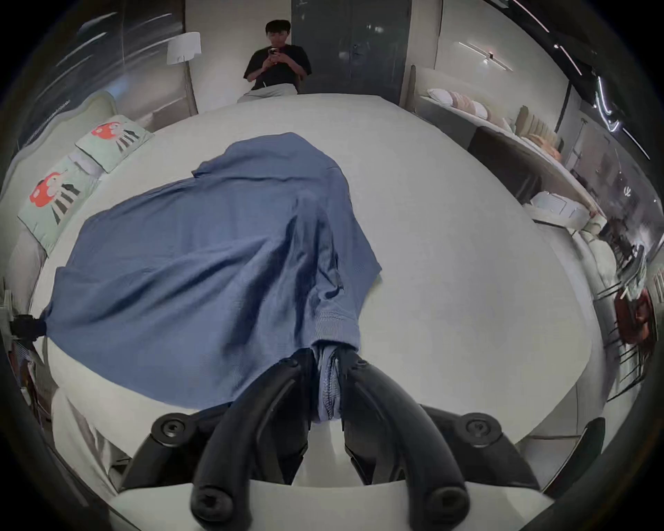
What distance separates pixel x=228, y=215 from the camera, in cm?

20.4

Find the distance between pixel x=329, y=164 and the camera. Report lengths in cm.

25.7

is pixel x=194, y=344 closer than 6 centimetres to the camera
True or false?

False

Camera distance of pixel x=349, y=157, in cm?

30.3

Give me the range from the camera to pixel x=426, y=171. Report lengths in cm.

29.4

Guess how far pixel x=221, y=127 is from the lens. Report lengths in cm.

47.5

